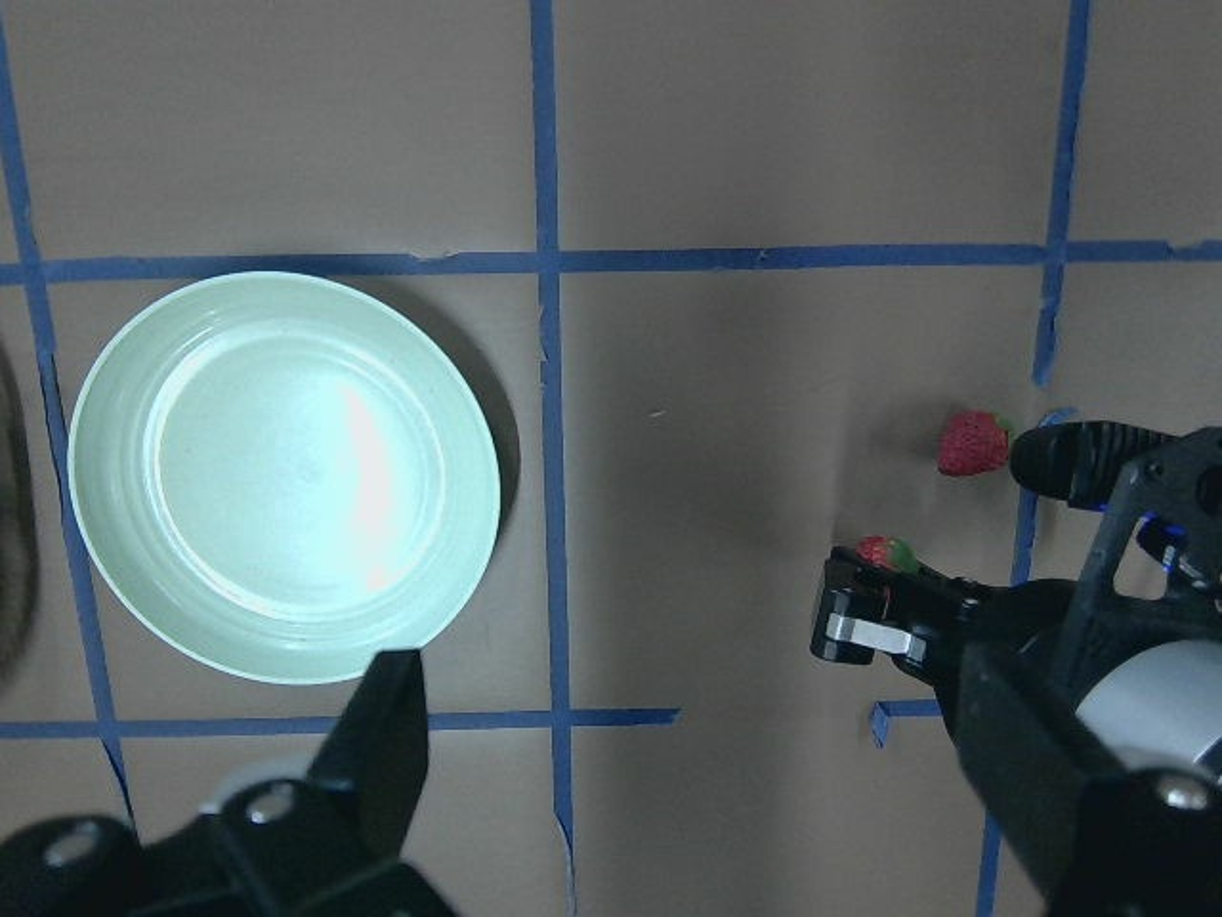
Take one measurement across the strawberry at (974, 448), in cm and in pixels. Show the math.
Real size ≈ 3.0 cm
Edge pixels: (974, 411), (974, 474)
Apparent size = 474 - 411 = 63 px
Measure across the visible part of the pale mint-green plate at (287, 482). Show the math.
Real size ≈ 19.7 cm
Edge pixels: (94, 561), (468, 391)
Apparent size = √((468 - 94)² + (561 - 391)²) = 411 px
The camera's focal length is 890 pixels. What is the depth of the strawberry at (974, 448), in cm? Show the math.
Distance from the camera = focal length · real size / apparent size = 890 · 3.0 / 63 = 42.4 cm
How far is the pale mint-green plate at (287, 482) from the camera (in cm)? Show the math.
Distance from the camera = focal length · real size / apparent size = 890 · 19.7 / 411 = 42.7 cm
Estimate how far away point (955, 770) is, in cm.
49.0
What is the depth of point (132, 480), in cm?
42.9
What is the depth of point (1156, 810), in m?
0.10
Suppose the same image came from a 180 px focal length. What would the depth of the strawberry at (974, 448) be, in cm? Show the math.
Distance from the camera = focal length · real size / apparent size = 180 · 3.0 / 63 = 8.6 cm
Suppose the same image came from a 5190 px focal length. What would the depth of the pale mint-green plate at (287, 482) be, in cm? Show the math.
Distance from the camera = focal length · real size / apparent size = 5190 · 19.7 / 411 = 248.8 cm
